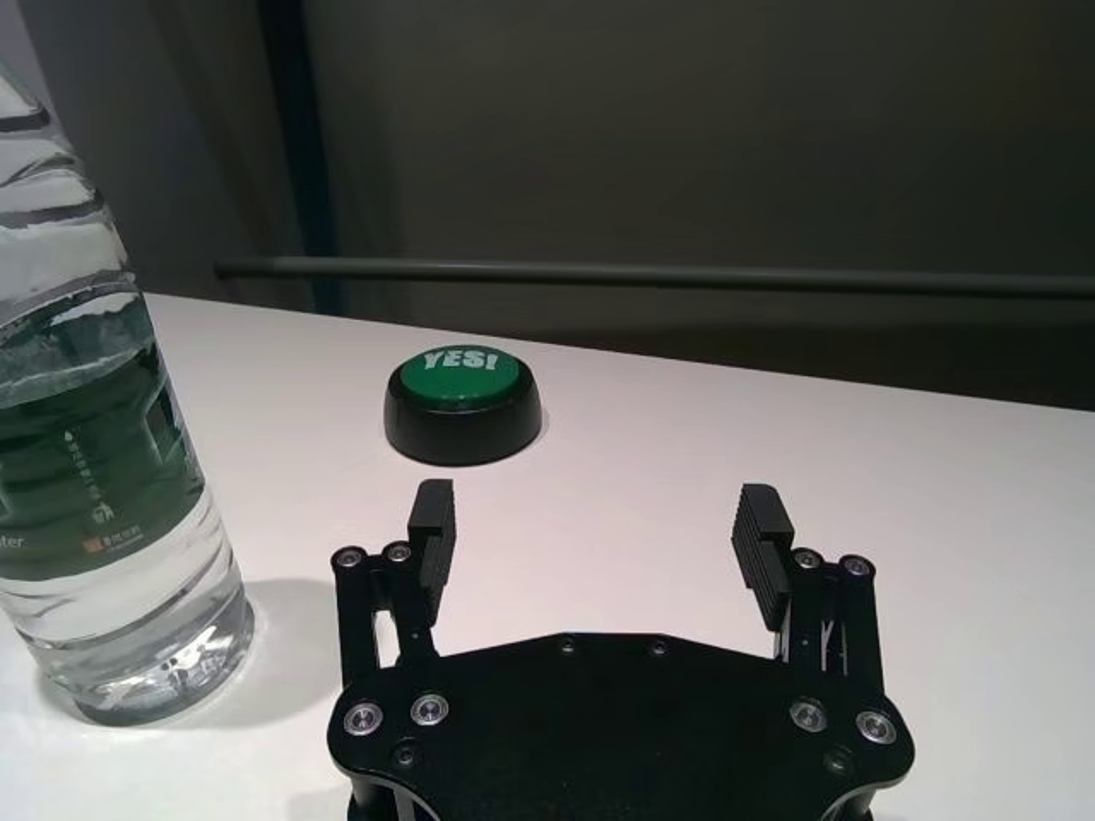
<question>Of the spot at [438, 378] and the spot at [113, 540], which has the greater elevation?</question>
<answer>The spot at [113, 540].</answer>
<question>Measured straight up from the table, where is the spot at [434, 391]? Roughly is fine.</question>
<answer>4cm.</answer>
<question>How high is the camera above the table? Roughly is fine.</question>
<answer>21cm.</answer>
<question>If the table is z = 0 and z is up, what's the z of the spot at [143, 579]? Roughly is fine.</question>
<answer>6cm.</answer>
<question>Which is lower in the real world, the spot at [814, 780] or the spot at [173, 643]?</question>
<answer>The spot at [173, 643].</answer>
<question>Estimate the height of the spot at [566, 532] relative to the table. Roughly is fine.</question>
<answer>0cm.</answer>
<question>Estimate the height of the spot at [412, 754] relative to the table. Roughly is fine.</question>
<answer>11cm.</answer>
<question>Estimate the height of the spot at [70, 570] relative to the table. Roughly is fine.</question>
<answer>7cm.</answer>
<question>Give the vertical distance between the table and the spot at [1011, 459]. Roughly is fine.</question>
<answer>0cm.</answer>
